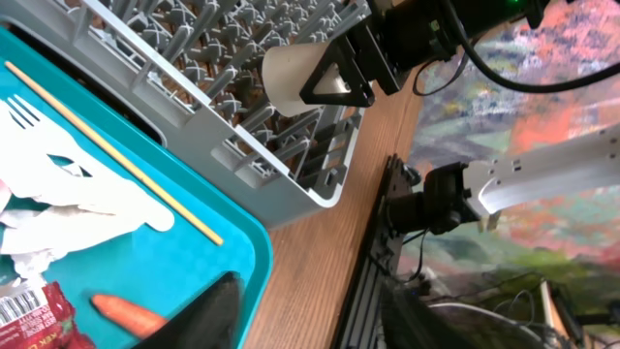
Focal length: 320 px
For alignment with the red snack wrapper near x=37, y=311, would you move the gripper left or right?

left

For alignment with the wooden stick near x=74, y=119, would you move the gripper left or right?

left

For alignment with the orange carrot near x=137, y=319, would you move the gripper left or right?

left

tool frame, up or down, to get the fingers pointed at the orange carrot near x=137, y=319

down

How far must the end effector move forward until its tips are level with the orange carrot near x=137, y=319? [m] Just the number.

0.105

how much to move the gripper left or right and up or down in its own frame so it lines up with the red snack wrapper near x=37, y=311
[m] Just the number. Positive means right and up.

(-0.185, -0.103)

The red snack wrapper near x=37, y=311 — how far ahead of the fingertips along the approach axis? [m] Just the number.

0.078

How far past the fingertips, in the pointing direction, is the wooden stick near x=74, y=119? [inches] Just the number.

7.7

